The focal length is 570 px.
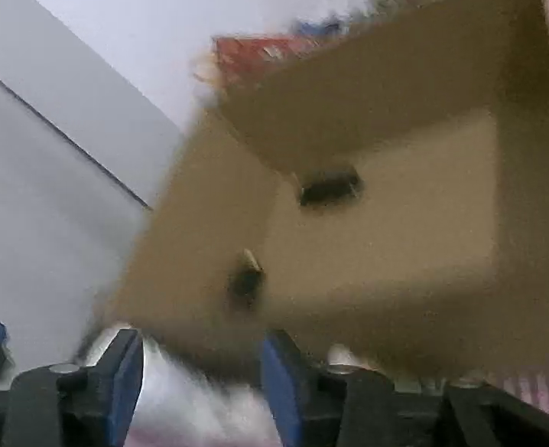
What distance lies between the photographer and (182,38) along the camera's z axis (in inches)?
54.14

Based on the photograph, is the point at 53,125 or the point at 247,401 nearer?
the point at 247,401

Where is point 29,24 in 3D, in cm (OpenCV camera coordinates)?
(-53.4, -44.5, 113.3)

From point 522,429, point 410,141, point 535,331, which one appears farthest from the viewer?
point 410,141

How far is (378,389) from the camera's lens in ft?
0.307

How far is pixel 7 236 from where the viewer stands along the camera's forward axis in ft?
4.234

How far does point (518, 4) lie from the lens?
352mm

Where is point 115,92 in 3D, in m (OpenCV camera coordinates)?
(-0.358, -0.299, 1.248)

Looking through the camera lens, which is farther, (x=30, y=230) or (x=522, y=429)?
(x=30, y=230)

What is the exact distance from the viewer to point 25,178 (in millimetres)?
1343

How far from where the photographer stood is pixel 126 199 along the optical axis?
5.109ft

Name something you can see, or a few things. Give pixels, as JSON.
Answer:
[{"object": "box", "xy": [420, 276]}]

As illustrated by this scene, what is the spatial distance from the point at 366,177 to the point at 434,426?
0.437m

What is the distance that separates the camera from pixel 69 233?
4.643ft

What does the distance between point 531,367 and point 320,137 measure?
289 millimetres

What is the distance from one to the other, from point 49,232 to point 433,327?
127.3 centimetres

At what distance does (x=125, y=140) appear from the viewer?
1.369m

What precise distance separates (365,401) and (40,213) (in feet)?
4.634
